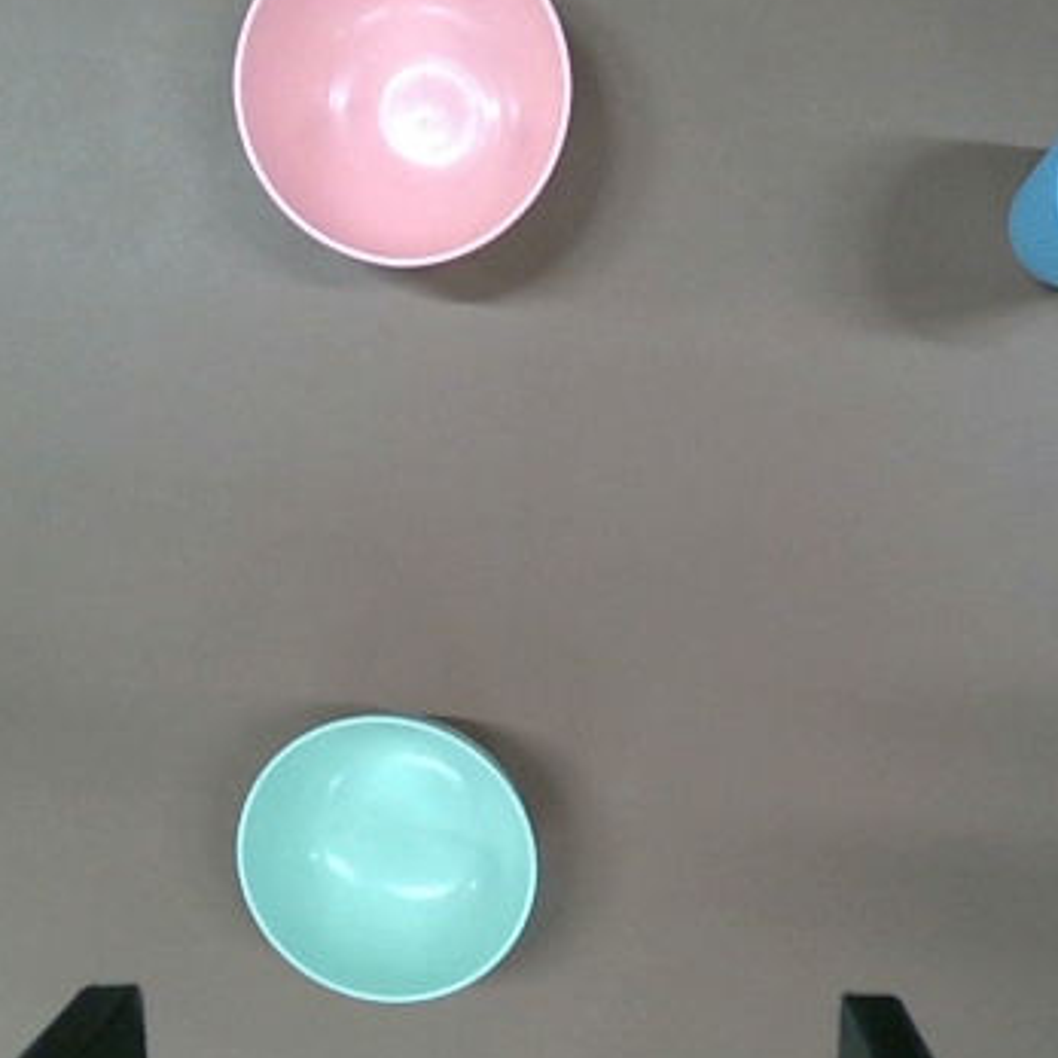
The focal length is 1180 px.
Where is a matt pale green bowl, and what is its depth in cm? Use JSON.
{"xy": [385, 858], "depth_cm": 57.2}
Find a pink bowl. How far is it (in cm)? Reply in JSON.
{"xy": [400, 59], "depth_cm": 50.3}
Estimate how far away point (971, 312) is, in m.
0.51
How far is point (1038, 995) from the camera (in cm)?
56.6
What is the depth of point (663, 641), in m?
0.55
